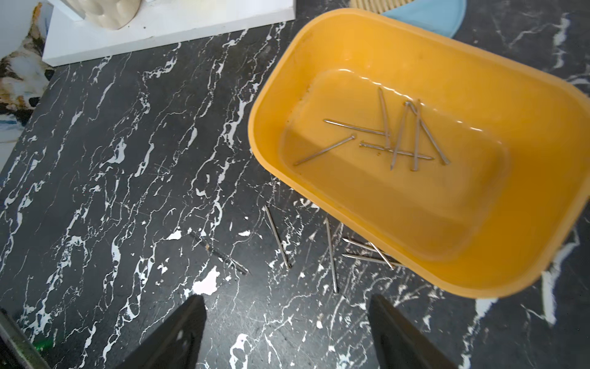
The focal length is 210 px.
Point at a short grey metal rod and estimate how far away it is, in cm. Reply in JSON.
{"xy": [353, 136], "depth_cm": 23.8}
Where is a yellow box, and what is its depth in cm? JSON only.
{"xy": [474, 220], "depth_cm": 19.7}
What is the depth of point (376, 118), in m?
0.235
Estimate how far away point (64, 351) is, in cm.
28.7
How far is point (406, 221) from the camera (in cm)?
21.0
